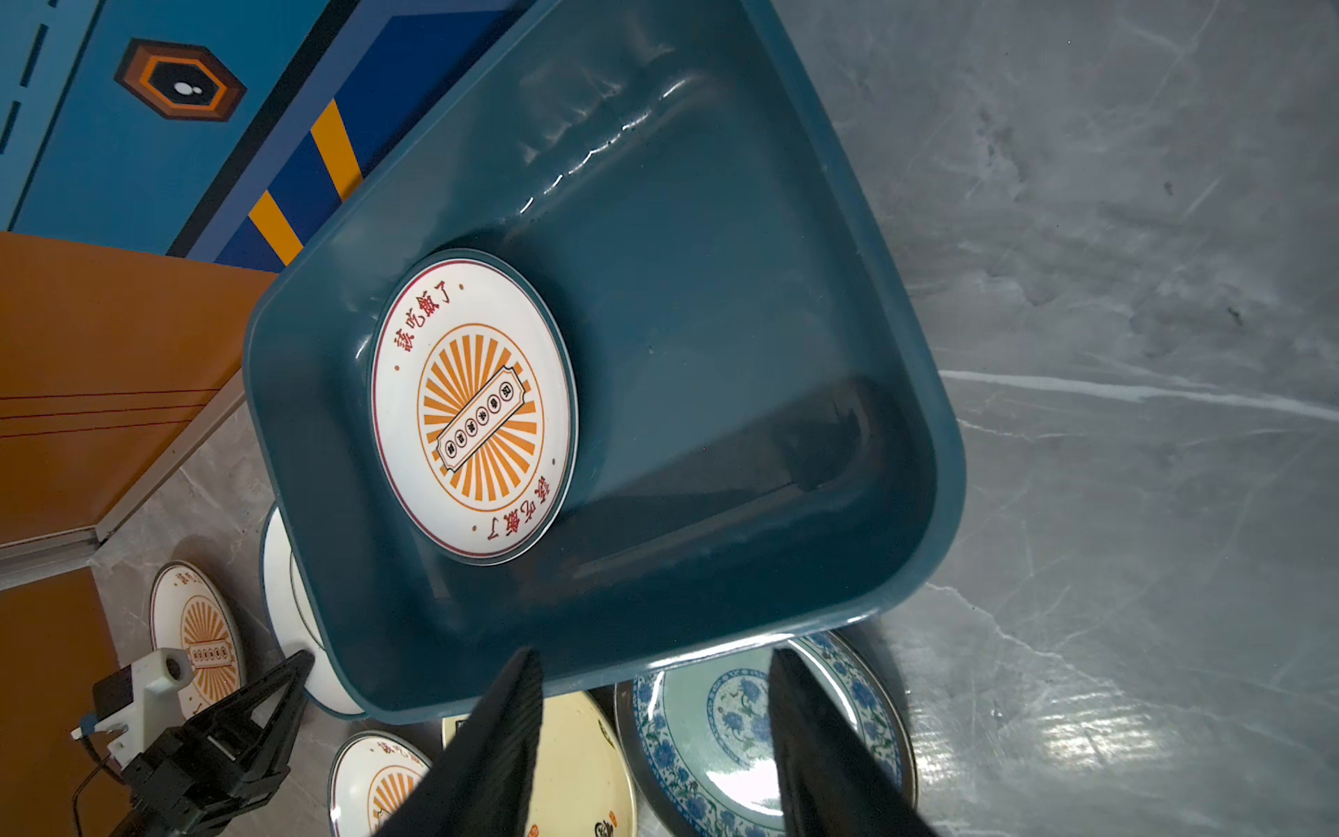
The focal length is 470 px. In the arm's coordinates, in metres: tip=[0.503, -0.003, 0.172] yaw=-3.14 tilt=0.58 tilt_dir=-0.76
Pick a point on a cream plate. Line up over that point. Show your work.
Cream plate: at (583, 803)
Spot straight below the gripper: (780, 492)
Error right in the image: about -0.123 m
Error up in the image: about -0.207 m
Image right, in the arm's axes = (cos(yaw), sin(yaw)) = (cos(-3.14), sin(-3.14)) = (-1.000, -0.002)
Image up, in the arm's axes = (-sin(yaw), cos(yaw)) = (0.002, -1.000)
Move = error right * image right + error up * image up = -0.123 * (-1.000, -0.002) + (-0.207) * (0.002, -1.000) = (0.123, 0.207) m
Target = tip + move = (0.503, -0.003) + (0.123, 0.207) = (0.626, 0.204) m
Distance to move = sqrt(0.123^2 + 0.207^2) = 0.241 m
Lined up to begin with (within 0.02 m)? 0.241 >= 0.02, so no
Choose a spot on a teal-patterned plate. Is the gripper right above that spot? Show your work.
Teal-patterned plate: at (694, 725)
Spot straight below the gripper: (780, 492)
Error right in the image: about -0.048 m
Error up in the image: about -0.134 m
Image right, in the arm's axes = (cos(yaw), sin(yaw)) = (cos(-3.14), sin(-3.14)) = (-1.000, -0.002)
Image up, in the arm's axes = (-sin(yaw), cos(yaw)) = (0.002, -1.000)
Move = error right * image right + error up * image up = -0.048 * (-1.000, -0.002) + (-0.134) * (0.002, -1.000) = (0.048, 0.134) m
Target = tip + move = (0.503, -0.003) + (0.048, 0.134) = (0.551, 0.131) m
Distance to move = sqrt(0.048^2 + 0.134^2) = 0.142 m
Lined up (within 0.02 m)? 0.142 >= 0.02, so no
